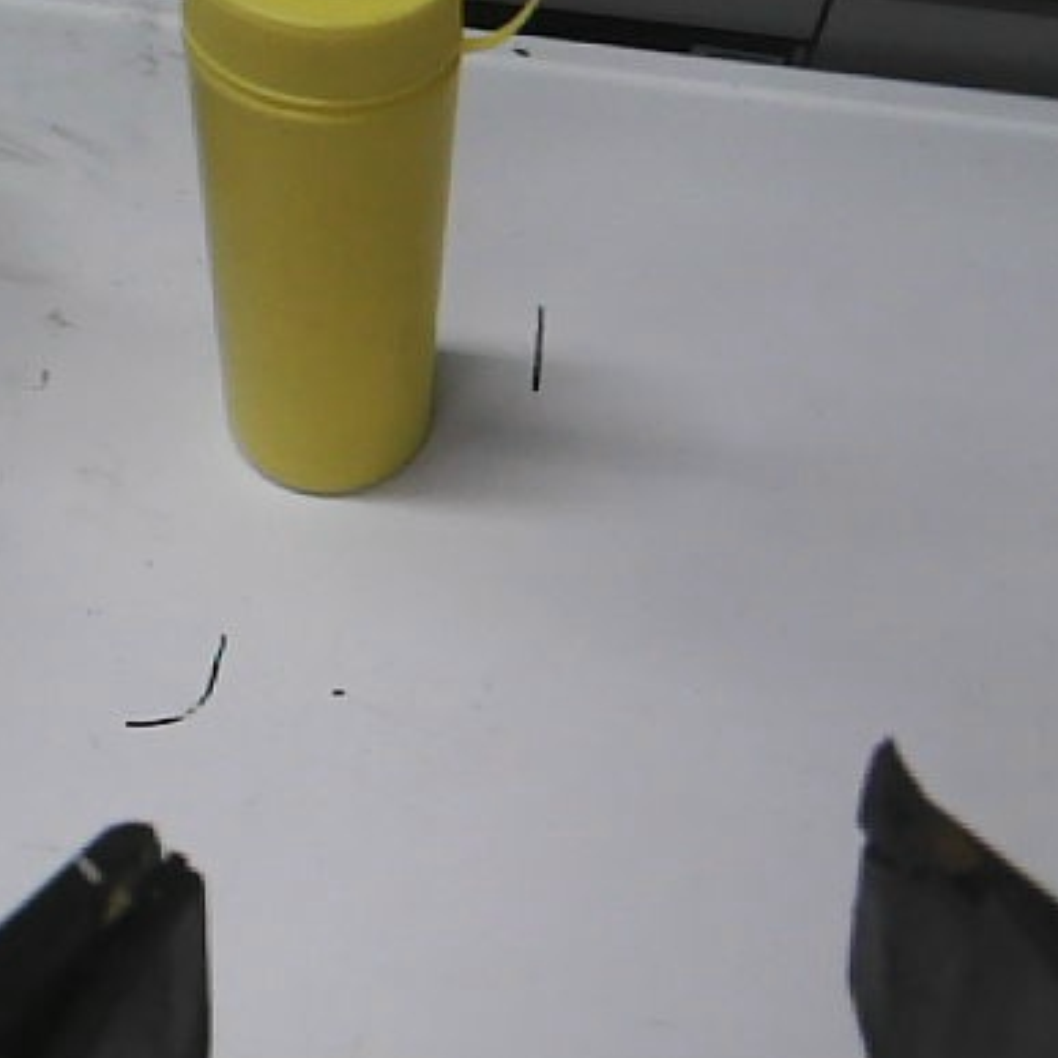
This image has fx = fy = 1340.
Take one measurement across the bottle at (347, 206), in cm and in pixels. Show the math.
True size ≈ 5.8 cm
Endpoints: (206, 206), (446, 206)
Size in pixels = 446 - 206 = 240 px
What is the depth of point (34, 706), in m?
0.36
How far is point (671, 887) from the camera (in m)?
0.35
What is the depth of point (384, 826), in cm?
35.0
